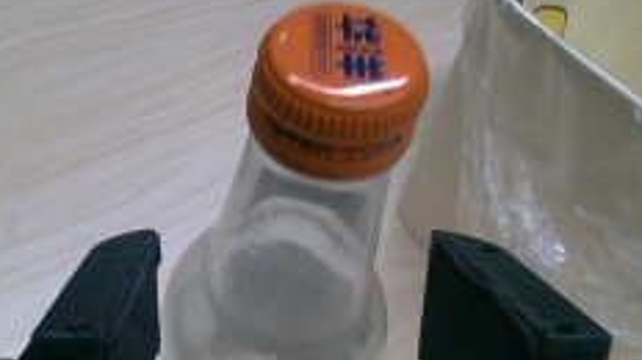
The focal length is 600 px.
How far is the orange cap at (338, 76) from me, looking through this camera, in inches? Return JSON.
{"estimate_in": 3.7}
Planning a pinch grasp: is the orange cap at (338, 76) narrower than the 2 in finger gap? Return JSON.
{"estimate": true}
